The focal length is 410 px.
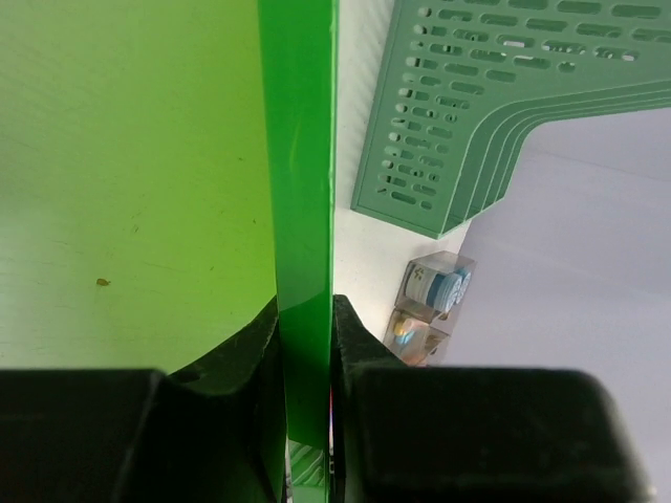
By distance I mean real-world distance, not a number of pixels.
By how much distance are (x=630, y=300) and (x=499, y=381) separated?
41.40 inches

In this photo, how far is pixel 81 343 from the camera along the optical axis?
0.642 feet

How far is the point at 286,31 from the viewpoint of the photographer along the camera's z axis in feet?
0.218

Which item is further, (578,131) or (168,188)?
(578,131)

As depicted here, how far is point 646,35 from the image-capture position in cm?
25.6

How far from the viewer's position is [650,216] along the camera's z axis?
2.879 feet

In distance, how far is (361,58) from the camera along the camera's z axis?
316 millimetres

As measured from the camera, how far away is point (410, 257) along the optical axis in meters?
0.622

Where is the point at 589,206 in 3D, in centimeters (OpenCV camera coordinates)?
(59.6, -11.0, 92.7)

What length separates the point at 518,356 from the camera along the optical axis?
939mm

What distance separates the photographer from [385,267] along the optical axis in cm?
54.0

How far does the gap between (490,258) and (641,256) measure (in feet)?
0.998

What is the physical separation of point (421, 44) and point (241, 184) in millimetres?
191

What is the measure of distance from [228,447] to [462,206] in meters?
0.421

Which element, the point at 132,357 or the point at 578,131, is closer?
the point at 132,357

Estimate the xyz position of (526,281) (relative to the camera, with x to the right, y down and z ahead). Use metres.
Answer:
(0.464, 0.060, 0.955)

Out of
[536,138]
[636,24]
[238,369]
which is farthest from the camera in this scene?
[536,138]
